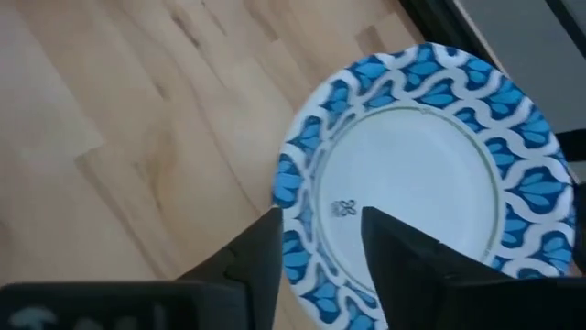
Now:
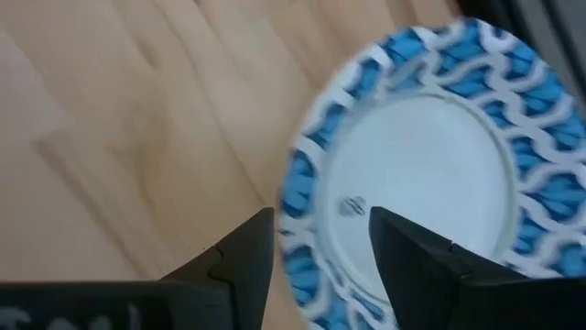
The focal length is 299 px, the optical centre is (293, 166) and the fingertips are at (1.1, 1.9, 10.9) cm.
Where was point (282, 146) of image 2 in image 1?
[273, 158]
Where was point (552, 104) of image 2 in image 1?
[514, 107]
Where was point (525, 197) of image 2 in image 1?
[507, 193]
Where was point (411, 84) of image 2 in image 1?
[386, 100]
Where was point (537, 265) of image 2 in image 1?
[524, 256]
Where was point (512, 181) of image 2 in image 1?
[495, 180]
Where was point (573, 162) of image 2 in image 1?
[544, 157]
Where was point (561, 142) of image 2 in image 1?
[530, 140]
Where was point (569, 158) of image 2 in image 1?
[539, 153]
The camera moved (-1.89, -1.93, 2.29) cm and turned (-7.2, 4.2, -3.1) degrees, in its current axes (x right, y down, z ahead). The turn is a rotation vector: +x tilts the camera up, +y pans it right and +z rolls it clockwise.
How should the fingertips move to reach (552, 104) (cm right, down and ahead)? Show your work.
In image 1: (514, 107)
Lens distortion: small
With the camera's turn undone = (514, 107) rotated by (7.2, -4.2, 3.1) degrees = (491, 82)
Disparity in x = 491 - 552 = -61 px
Pixels from centre = 491 - 293 = 198 px
Depth = (focal length * move right - pixels from centre * move ahead) / disparity = (299 * (-1.89) - 198 * 2.29) / (-61) = (-565.11 - 453.42) / (-61) = -1018.53 / (-61) = 16.7 cm
Right of the camera: about 14.7 cm
Down from the camera: about -3.5 cm
Offset = (right, down, depth) - fingertips = (14.7, -3.5, 16.7) - (1.1, 1.9, 10.9) = (13.6, -5.4, 5.8) cm
If I closed now, would that point be between the fingertips? no
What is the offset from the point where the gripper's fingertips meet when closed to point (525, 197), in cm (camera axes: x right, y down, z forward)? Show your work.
In image 1: (507, 193)
Lens distortion: small
With the camera's turn undone = (507, 193) rotated by (7.2, -4.2, 3.1) degrees = (474, 165)
Disparity in x = 474 - 525 = -51 px
Pixels from centre = 474 - 293 = 181 px
Depth = (focal length * move right - pixels from centre * move ahead) / disparity = (299 * (-1.89) - 181 * 2.29) / (-51) = (-565.11 - 414.49) / (-51) = -979.6 / (-51) = 19.2 cm
Right of the camera: about 15.1 cm
Down from the camera: about 2.0 cm
Offset = (right, down, depth) - fingertips = (15.1, 2.0, 19.2) - (1.1, 1.9, 10.9) = (14.0, 0.1, 8.3) cm
If I closed now, would that point be between the fingertips? no
